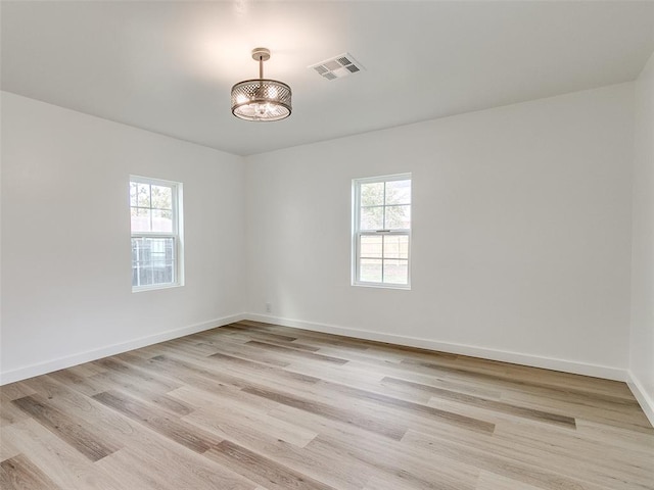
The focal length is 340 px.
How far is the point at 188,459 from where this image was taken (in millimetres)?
1979

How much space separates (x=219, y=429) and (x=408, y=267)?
2663mm

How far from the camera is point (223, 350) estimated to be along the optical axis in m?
3.96

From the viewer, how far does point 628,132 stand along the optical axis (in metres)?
2.96

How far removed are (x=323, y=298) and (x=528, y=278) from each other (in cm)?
248

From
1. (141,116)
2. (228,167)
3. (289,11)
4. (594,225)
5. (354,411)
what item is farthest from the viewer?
(228,167)

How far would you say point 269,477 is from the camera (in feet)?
6.02

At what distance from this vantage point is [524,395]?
9.05 feet

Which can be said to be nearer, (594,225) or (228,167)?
(594,225)

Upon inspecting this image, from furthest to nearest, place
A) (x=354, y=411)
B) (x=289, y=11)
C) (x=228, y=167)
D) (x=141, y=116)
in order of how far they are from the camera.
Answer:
(x=228, y=167), (x=141, y=116), (x=354, y=411), (x=289, y=11)

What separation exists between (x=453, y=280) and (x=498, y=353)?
0.86m

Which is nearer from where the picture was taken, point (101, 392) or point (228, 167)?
point (101, 392)

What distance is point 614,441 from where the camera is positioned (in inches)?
84.2

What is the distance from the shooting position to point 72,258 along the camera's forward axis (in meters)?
3.47

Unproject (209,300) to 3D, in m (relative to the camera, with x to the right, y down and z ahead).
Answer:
(-1.70, 0.81, 4.97)

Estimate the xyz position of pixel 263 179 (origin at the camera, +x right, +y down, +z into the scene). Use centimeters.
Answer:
(-98, -101, 528)

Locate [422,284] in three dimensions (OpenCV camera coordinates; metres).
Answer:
(1.10, 0.45, 3.96)

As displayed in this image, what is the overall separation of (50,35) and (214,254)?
10.4 feet

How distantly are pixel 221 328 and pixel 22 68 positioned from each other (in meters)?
3.57

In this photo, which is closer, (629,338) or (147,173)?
(629,338)

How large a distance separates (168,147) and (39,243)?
5.93ft

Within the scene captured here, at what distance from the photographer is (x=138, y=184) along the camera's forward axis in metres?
4.15

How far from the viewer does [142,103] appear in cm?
333
